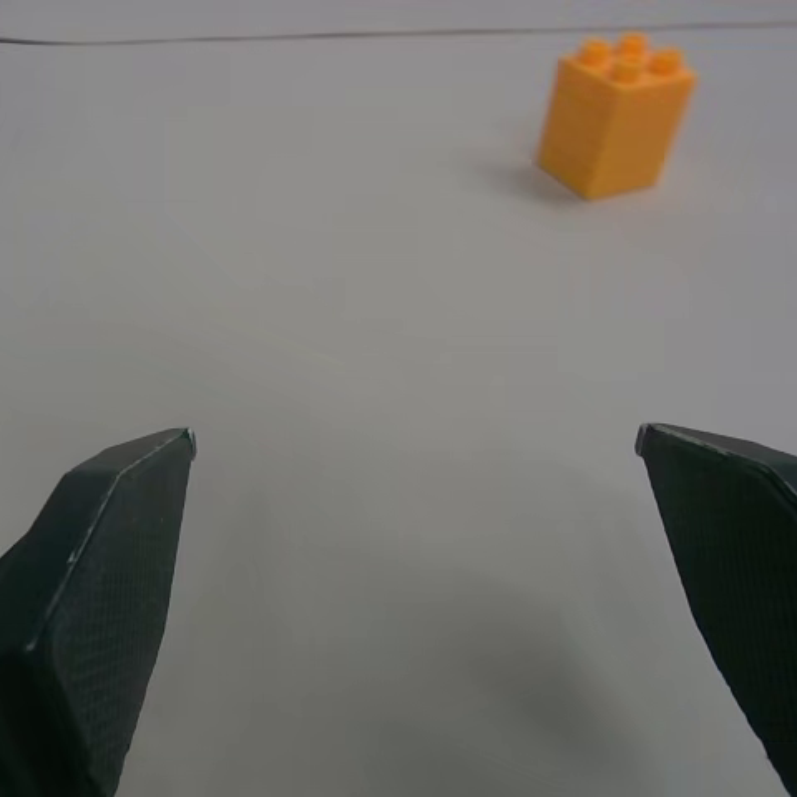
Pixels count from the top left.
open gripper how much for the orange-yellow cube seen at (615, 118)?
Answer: 40 millimeters
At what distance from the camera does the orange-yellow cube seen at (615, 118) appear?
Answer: 189 millimeters
